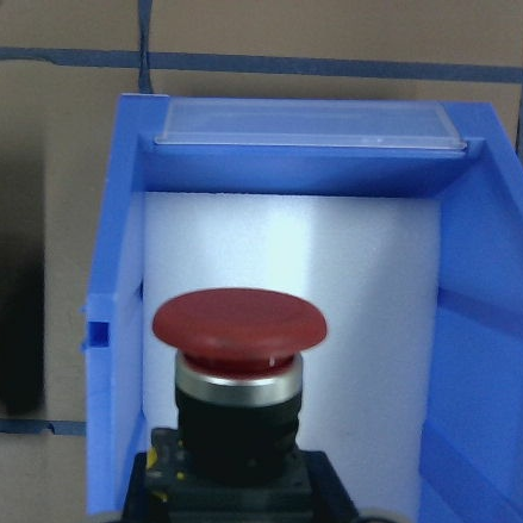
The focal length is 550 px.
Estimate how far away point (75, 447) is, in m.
0.377
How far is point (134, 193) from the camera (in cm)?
26.7
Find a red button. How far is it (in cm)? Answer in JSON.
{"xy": [228, 330], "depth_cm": 12.5}
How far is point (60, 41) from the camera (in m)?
0.337
